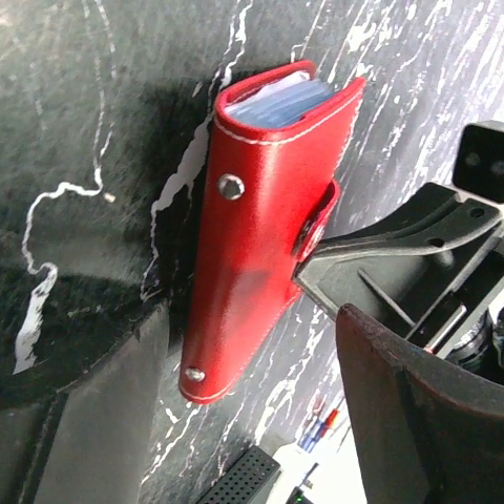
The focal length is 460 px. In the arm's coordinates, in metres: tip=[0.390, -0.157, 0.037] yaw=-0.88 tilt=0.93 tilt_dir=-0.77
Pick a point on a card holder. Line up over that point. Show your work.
Card holder: pixel (272, 188)
Going straight down, the gripper lands at: (244, 307)
Error right in the picture: about 0.008 m
Error up in the picture: about 0.045 m
Picture right, in the arm's axes = (cos(yaw), sin(yaw)) = (cos(-0.88), sin(-0.88)) = (0.637, -0.771)
Picture up, in the arm's axes = (-sin(yaw), cos(yaw)) = (0.771, 0.637)
Move = error right * picture right + error up * picture up = 0.008 * (0.637, -0.771) + 0.045 * (0.771, 0.637) = (0.040, 0.022) m
Target = tip + move = (0.390, -0.157) + (0.040, 0.022) = (0.430, -0.135) m
Distance to move = sqrt(0.040^2 + 0.022^2) = 0.046 m
Already lined up (within 0.02 m)? 0.046 >= 0.02, so no
